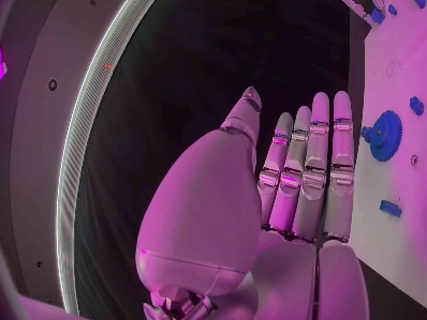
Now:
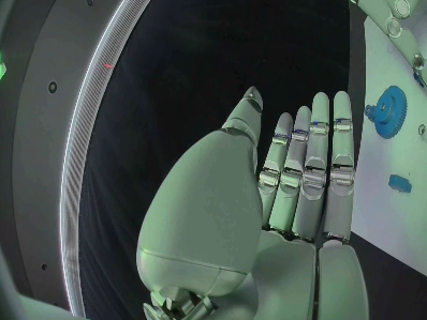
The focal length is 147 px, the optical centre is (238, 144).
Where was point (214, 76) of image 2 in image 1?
[214, 84]
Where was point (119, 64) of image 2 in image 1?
[120, 65]
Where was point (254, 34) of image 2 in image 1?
[255, 43]
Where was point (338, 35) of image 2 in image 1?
[338, 48]
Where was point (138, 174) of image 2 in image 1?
[137, 178]
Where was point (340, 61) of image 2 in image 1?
[339, 74]
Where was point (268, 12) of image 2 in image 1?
[270, 21]
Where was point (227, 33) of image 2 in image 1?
[229, 41]
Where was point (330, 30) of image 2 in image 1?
[331, 42]
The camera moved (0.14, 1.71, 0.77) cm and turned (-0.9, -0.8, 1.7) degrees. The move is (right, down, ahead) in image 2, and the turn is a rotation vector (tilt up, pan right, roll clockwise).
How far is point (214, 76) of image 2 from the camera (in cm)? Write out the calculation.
In image 1: (214, 84)
Lens distortion: too large to triangulate
Estimated depth: about 56.3 cm
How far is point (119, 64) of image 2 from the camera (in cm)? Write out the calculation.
In image 1: (120, 65)
Lens distortion: too large to triangulate
Estimated depth: about 86.0 cm
